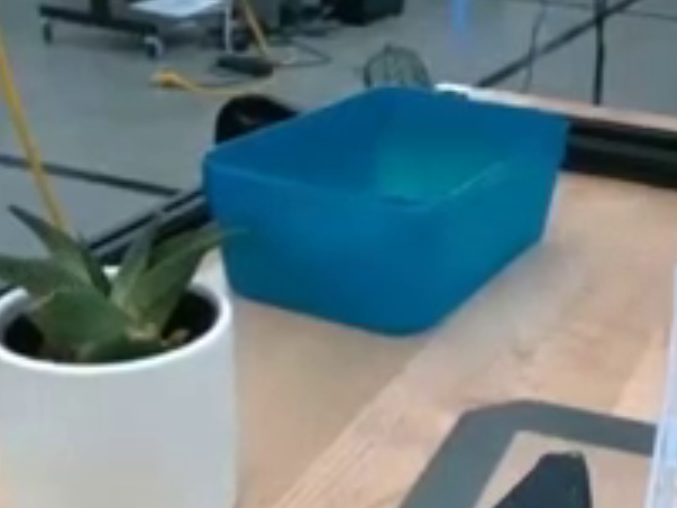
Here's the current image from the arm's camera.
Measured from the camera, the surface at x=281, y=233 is 21.2 inches away.
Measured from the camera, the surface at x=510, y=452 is 16.6 inches away.
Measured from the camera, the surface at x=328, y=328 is 20.8 inches away.
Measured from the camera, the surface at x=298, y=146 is 24.1 inches away.
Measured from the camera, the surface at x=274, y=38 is 147.7 inches away.
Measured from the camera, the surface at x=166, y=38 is 149.7 inches away.
